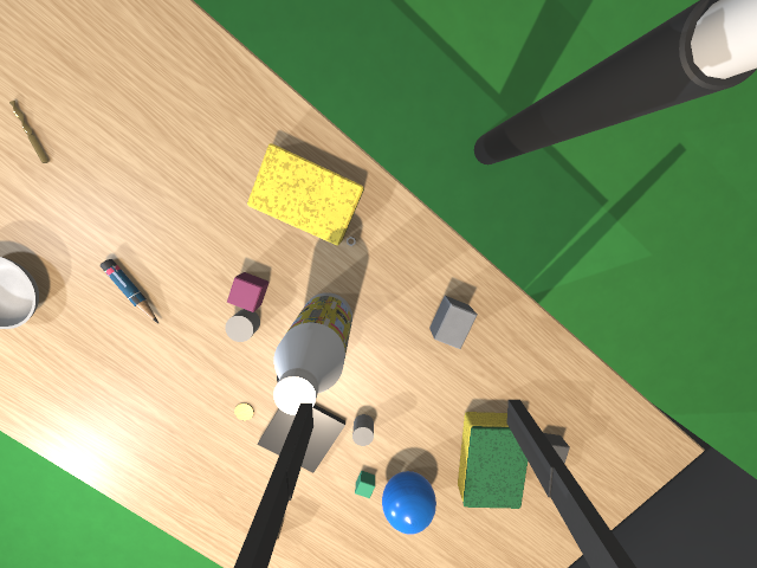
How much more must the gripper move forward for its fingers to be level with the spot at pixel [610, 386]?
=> 27.3 cm
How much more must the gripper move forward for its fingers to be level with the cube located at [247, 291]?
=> 23.4 cm
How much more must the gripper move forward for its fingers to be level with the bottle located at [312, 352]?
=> 12.1 cm
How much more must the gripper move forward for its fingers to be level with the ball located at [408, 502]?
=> 21.0 cm
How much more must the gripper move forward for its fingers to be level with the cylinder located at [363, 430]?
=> 24.0 cm
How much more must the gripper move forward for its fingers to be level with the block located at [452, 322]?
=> 22.9 cm
